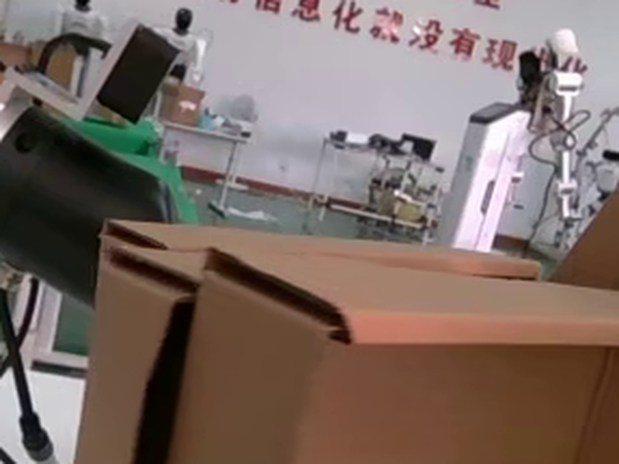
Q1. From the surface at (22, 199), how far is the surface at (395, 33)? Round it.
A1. 5.2 m

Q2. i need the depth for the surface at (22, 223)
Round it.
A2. 0.4 m

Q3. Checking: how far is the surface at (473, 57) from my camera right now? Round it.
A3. 5.5 m

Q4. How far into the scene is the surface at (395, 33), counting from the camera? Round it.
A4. 5.3 m

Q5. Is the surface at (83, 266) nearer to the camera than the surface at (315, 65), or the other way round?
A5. the surface at (83, 266)

